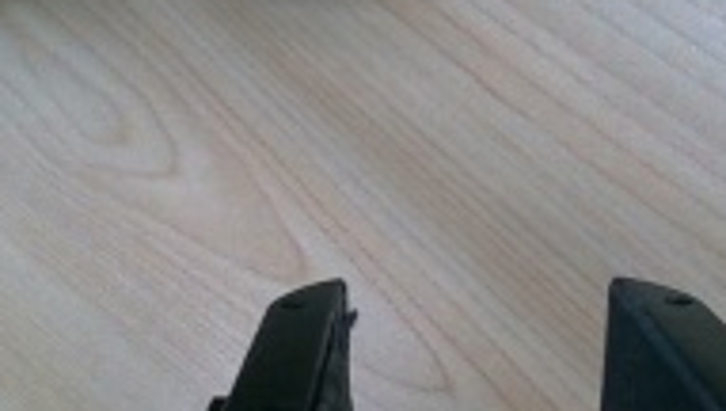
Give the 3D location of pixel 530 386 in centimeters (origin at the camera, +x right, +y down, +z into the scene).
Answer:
(3.5, 3.8, 17.0)

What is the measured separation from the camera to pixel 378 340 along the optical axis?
175mm

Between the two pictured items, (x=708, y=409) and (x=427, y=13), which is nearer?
(x=708, y=409)

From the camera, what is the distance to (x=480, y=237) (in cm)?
17.3

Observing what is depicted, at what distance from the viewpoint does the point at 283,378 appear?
79 mm

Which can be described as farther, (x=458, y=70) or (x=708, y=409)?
(x=458, y=70)

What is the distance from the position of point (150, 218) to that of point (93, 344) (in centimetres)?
3.1

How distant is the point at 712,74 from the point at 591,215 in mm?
37

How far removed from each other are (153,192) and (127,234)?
0.036ft

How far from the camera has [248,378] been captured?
0.080 meters

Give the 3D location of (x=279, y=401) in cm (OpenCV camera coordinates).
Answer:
(-0.8, 1.8, 7.5)

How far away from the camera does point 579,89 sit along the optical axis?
0.171 metres

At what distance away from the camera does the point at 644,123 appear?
0.555 feet

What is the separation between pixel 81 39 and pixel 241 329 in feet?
0.238

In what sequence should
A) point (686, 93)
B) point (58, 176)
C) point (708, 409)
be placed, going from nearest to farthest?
point (708, 409) < point (686, 93) < point (58, 176)

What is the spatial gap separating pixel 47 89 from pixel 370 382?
0.096 meters

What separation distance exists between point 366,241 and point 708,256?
0.233 ft

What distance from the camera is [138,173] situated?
18.5 centimetres

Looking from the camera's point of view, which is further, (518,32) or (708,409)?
(518,32)

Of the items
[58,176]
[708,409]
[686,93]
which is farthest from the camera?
[58,176]

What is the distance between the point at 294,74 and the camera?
0.593 ft

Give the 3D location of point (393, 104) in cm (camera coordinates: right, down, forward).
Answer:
(0.7, -2.1, 17.7)

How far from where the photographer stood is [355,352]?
176 millimetres
